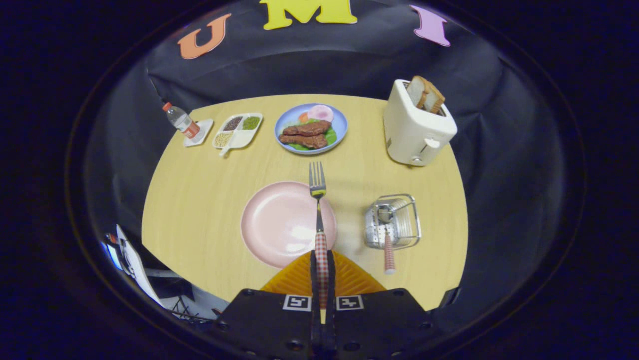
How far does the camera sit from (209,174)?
0.380 meters

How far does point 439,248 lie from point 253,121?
65.2 cm

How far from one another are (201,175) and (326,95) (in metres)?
0.529

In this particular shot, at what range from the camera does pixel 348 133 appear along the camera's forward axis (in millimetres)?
433

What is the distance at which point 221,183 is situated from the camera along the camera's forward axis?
0.366 m

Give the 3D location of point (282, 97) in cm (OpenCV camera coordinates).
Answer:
(-15.6, -36.7, 51.0)

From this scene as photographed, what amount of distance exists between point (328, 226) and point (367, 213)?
0.272ft

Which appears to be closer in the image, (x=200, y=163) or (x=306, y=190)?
(x=306, y=190)

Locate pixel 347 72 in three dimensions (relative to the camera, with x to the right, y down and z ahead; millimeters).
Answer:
(91, -487, 475)

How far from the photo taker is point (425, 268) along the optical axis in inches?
10.11

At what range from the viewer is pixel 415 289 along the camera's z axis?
23.4 cm

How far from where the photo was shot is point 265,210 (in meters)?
0.325

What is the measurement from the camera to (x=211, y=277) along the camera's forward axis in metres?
0.248

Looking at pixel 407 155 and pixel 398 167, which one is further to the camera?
pixel 398 167

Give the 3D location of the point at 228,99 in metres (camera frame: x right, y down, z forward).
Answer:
(-0.480, -0.478, 0.589)

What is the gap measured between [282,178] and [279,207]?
0.270 ft

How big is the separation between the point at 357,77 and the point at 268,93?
393mm

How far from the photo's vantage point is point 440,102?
233mm

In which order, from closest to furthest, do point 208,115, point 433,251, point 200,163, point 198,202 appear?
1. point 433,251
2. point 198,202
3. point 200,163
4. point 208,115

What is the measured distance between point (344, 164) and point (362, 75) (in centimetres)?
45.2

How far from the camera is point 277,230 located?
308mm

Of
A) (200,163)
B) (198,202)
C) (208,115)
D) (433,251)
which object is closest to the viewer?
(433,251)
